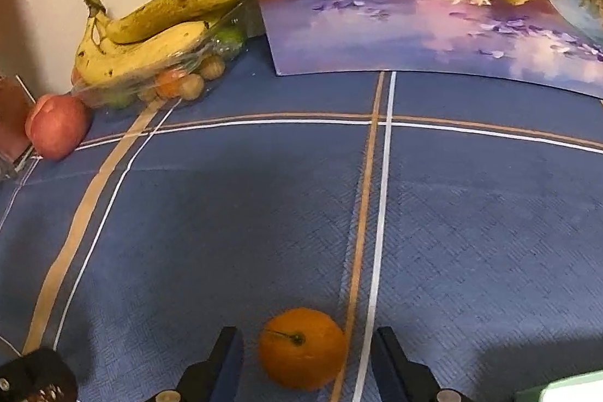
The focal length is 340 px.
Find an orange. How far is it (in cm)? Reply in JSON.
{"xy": [300, 348], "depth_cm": 12.5}
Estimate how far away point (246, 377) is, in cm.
14.8
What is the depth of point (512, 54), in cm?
18.8
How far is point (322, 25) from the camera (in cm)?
21.8
